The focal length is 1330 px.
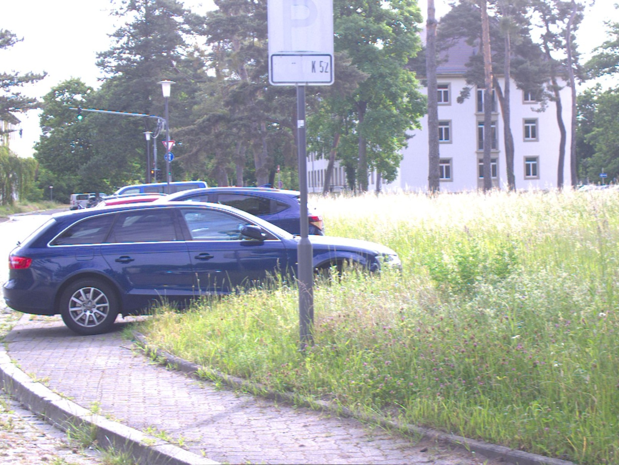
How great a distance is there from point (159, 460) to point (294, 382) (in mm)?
1856

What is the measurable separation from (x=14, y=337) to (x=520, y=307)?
768 centimetres

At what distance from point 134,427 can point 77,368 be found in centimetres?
307

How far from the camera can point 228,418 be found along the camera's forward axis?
8.93 metres

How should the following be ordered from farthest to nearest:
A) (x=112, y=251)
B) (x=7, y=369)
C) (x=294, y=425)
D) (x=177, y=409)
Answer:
(x=112, y=251), (x=7, y=369), (x=177, y=409), (x=294, y=425)

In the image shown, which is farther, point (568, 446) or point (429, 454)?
point (429, 454)

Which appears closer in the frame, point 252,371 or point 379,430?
point 379,430

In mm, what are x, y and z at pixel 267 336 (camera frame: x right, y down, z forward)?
(-344, 853, 10991)

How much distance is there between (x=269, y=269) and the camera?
14.8 m

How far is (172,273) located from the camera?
582 inches

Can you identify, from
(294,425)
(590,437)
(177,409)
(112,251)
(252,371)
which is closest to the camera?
(590,437)

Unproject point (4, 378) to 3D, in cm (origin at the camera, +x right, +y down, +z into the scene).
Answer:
(-267, 126, 1157)

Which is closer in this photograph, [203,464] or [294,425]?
[203,464]

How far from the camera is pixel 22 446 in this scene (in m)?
8.45

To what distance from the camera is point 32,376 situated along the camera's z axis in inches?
434

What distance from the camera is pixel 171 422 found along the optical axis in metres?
8.67

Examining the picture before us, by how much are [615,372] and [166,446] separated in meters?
2.64

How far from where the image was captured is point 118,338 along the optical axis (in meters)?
14.2

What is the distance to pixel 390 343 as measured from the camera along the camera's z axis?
30.7 ft

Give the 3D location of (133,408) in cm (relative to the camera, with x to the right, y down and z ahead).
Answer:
(-125, 124, 941)

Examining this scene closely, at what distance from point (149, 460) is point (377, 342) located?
7.56 ft

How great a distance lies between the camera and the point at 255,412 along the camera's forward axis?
901 centimetres

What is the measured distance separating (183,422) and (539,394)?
7.77ft
